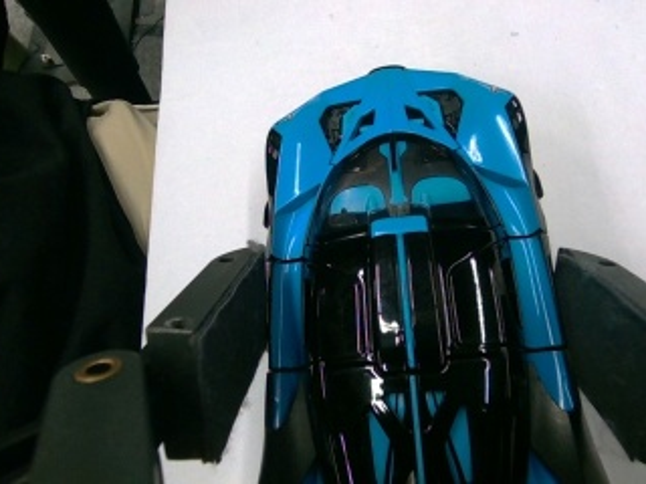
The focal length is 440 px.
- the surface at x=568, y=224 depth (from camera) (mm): 116
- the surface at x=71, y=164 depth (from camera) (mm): 264
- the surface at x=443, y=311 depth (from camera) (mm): 75
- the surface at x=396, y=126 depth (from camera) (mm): 95
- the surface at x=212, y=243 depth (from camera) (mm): 139
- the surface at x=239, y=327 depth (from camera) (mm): 80
